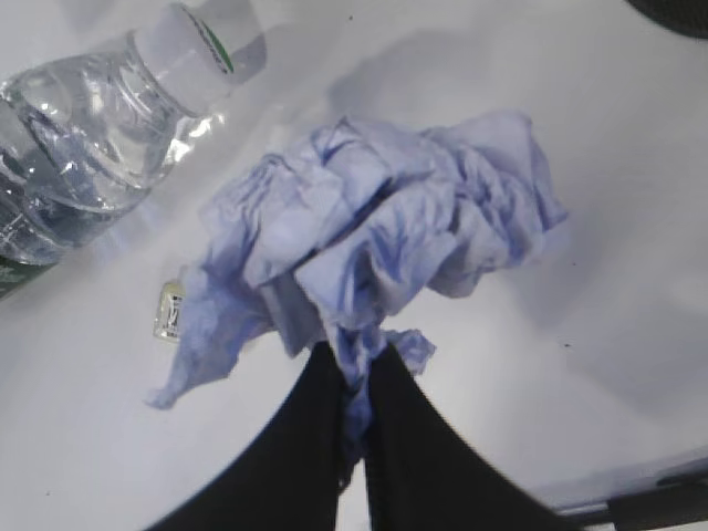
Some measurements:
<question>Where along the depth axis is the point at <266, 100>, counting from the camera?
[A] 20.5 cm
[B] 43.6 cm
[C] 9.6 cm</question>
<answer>[A]</answer>
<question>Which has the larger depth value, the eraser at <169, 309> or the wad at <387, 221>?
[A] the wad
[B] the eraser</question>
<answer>[B]</answer>
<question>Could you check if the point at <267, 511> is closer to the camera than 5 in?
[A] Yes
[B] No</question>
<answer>[A]</answer>
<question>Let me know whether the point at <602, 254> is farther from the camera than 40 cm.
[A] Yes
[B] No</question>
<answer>[B]</answer>
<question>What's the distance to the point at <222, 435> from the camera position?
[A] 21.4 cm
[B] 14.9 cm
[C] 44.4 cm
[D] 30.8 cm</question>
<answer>[A]</answer>
